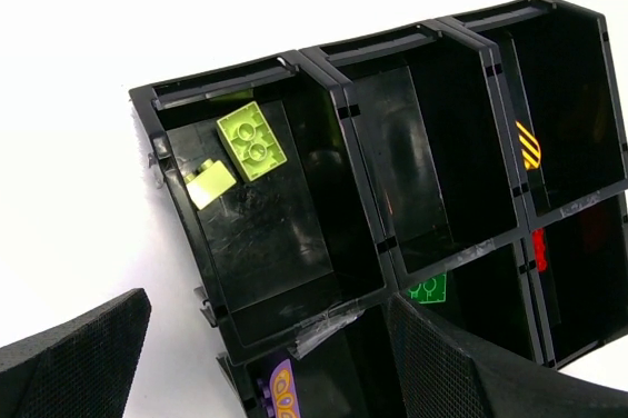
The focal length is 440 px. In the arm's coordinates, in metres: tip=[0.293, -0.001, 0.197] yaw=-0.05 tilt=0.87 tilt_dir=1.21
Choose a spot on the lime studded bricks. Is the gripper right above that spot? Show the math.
Lime studded bricks: pixel (252, 143)
Going straight down, the gripper lands at: (212, 265)
Gap right in the image ≈ 0.037 m
Gap up in the image ≈ 0.080 m
Image right, in the arm's axes = (cos(yaw), sin(yaw)) = (cos(-0.05), sin(-0.05)) = (0.999, -0.050)
Image up, in the arm's axes = (-sin(yaw), cos(yaw)) = (0.050, 0.999)
Move = gap right · image right + gap up · image up = 0.037 · (0.999, -0.050) + 0.080 · (0.050, 0.999) = (0.041, 0.078) m
New position = tip + move = (0.293, -0.001) + (0.041, 0.078) = (0.334, 0.077) m
Distance to move = √(0.041² + 0.078²) = 0.088 m
Lined up (within 0.02 m)? 0.088 ≥ 0.02, so no
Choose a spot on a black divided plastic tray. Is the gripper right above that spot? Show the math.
Black divided plastic tray: pixel (364, 188)
Going straight down, the gripper lands at: (212, 265)
Gap right in the image ≈ 0.096 m
Gap up in the image ≈ 0.047 m
Image right, in the arm's axes = (cos(yaw), sin(yaw)) = (cos(-0.05), sin(-0.05)) = (0.999, -0.050)
Image up, in the arm's axes = (-sin(yaw), cos(yaw)) = (0.050, 0.999)
Move = gap right · image right + gap up · image up = 0.096 · (0.999, -0.050) + 0.047 · (0.050, 0.999) = (0.098, 0.042) m
New position = tip + move = (0.293, -0.001) + (0.098, 0.042) = (0.391, 0.041) m
Distance to move = √(0.098² + 0.042²) = 0.107 m
Lined up (within 0.02 m)? 0.107 ≥ 0.02, so no
